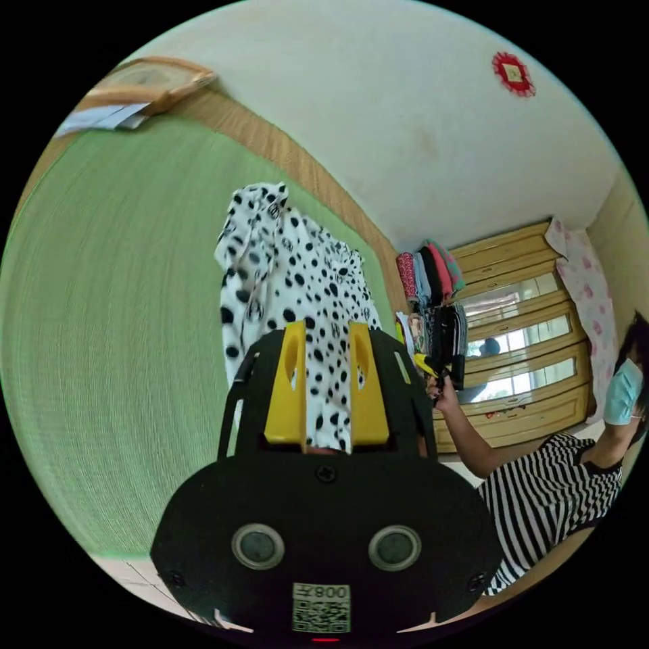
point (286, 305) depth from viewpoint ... 31.4 centimeters.
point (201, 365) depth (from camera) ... 18.2 centimeters.
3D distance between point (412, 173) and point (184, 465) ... 116.7 centimeters.
